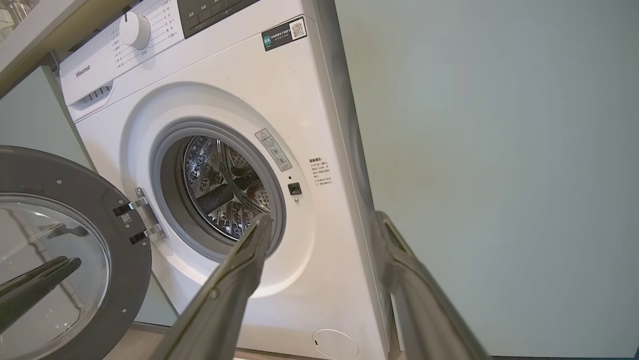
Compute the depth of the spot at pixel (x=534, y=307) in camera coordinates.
40.1 centimetres
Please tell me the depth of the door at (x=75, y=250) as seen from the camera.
45.7 centimetres
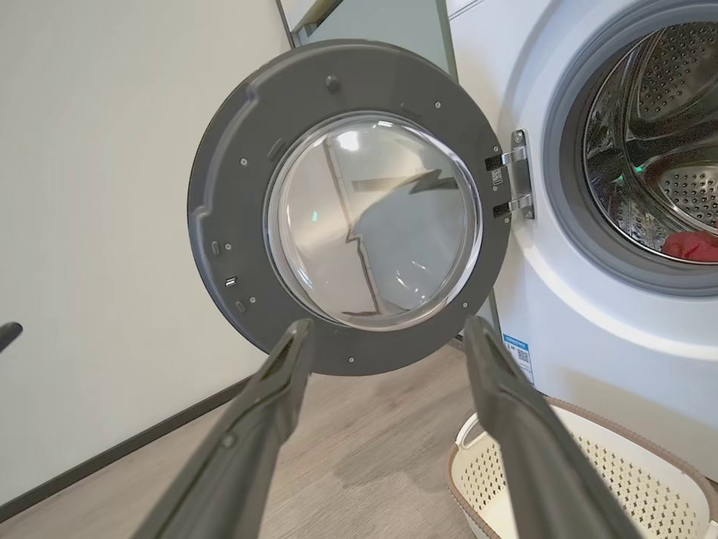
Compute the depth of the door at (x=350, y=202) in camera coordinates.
48.3 centimetres
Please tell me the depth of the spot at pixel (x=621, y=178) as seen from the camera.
68.4 centimetres
